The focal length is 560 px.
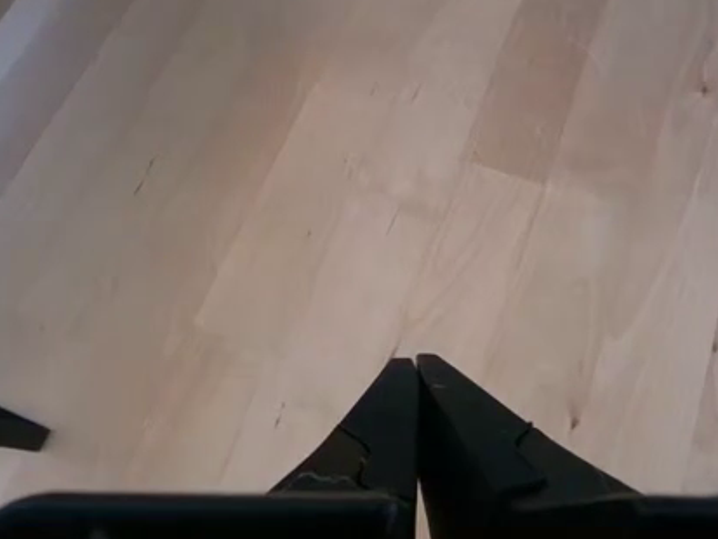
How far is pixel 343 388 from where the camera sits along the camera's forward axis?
262 mm

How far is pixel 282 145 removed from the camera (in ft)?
1.042

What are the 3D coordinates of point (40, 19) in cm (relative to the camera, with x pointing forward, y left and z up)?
(36.2, 20.5, 16.1)

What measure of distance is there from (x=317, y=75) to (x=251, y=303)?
14.5cm

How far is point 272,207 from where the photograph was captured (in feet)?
0.991

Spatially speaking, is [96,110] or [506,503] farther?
[96,110]

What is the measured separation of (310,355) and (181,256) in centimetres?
8.8

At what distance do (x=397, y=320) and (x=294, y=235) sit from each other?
70 millimetres

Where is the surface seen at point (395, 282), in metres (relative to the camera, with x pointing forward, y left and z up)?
(0.282, -0.018, -0.007)

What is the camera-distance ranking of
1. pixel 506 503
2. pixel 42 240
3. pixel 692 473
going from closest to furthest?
pixel 506 503 → pixel 692 473 → pixel 42 240

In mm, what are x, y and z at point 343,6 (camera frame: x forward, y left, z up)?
(357, 10, 165)

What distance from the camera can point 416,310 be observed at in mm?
276

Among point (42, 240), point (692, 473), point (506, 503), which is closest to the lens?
point (506, 503)

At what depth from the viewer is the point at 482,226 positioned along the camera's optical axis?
293mm

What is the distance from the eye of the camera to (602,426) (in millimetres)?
251

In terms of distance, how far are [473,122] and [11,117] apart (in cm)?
27.3

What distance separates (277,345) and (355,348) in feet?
0.125

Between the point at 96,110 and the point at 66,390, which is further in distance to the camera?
the point at 96,110

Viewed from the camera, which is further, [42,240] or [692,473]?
[42,240]

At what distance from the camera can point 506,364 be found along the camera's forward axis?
0.866 feet

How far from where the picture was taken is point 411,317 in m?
0.275

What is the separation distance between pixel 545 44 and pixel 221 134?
0.649ft

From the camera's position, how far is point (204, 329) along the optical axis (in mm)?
277
